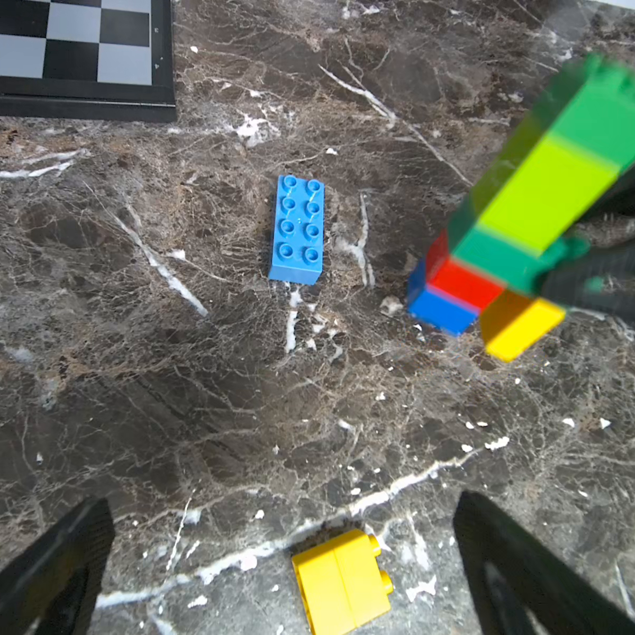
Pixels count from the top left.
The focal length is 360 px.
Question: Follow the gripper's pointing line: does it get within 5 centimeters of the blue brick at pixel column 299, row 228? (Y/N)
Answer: Y.

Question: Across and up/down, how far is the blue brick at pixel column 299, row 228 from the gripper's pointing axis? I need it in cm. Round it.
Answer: Right: 1 centimeter, up: 3 centimeters.

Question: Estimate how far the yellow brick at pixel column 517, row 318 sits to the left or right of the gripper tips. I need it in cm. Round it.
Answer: Right: 13 centimeters.

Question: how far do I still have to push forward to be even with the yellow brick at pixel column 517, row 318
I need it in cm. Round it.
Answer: 10 centimeters.

